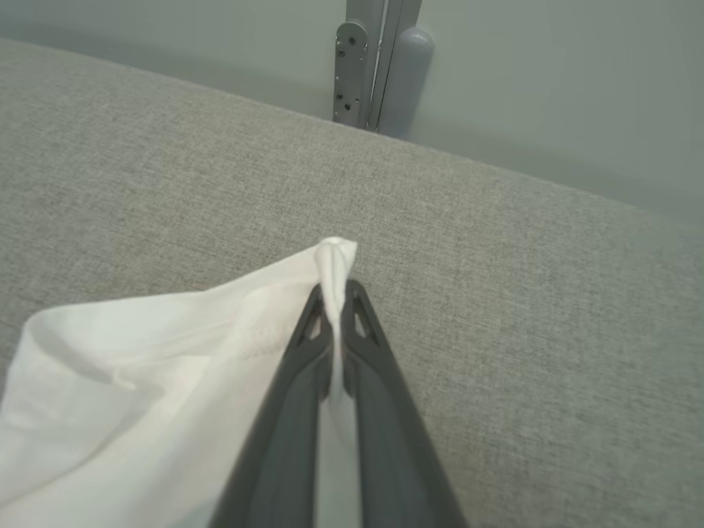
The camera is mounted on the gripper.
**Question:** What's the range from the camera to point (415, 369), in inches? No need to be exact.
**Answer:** About 5 inches.

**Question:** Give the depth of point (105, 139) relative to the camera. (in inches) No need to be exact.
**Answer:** About 6 inches.

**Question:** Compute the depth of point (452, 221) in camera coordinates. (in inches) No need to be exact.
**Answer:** About 7 inches.

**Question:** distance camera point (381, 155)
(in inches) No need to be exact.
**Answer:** About 7 inches.

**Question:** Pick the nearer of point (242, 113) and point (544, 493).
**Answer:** Point (544, 493).

